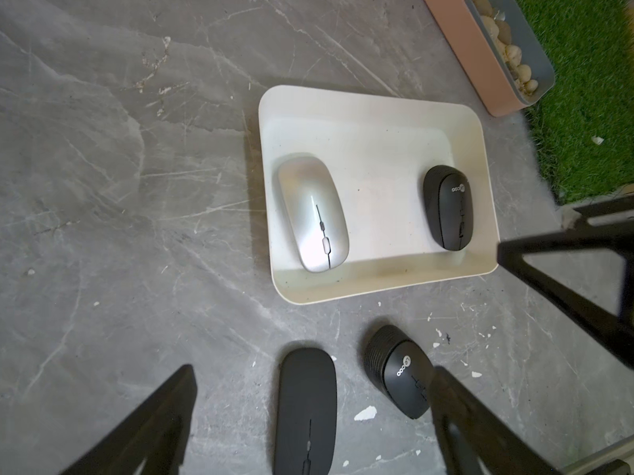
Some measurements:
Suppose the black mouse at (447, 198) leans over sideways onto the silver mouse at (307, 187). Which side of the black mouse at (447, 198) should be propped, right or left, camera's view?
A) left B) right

A)

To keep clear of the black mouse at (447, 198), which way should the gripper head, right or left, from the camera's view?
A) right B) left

B)

